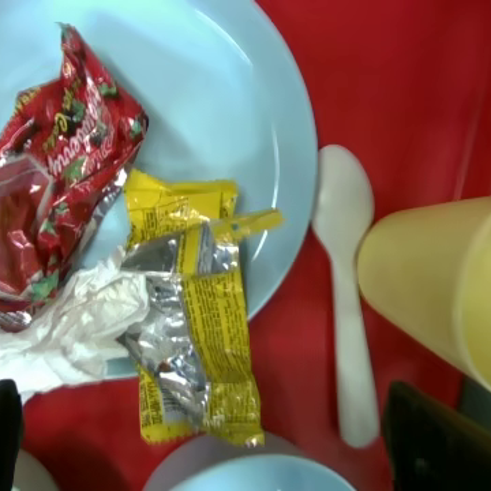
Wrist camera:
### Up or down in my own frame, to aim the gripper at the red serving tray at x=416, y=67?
up

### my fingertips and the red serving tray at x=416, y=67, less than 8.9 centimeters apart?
no

